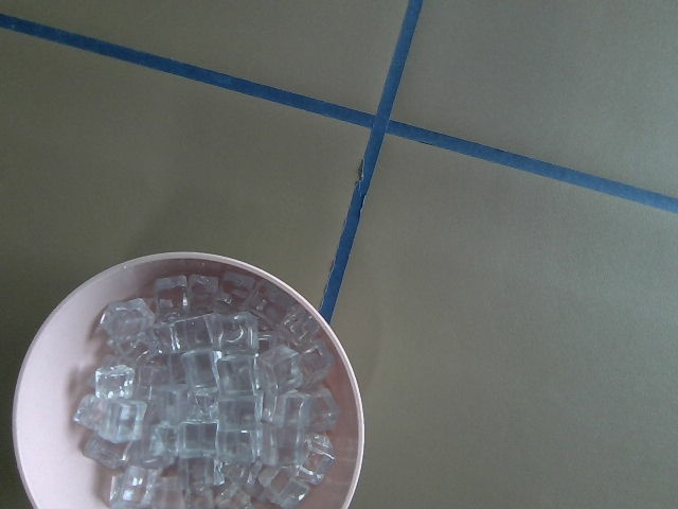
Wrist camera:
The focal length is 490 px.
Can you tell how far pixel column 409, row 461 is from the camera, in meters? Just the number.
0.370
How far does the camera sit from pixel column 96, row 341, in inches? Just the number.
13.0
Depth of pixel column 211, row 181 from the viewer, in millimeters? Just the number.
369
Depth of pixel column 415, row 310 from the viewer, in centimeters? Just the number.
36.6
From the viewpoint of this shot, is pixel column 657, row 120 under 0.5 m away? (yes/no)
Yes.
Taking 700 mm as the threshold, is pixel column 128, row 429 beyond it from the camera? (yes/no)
No.
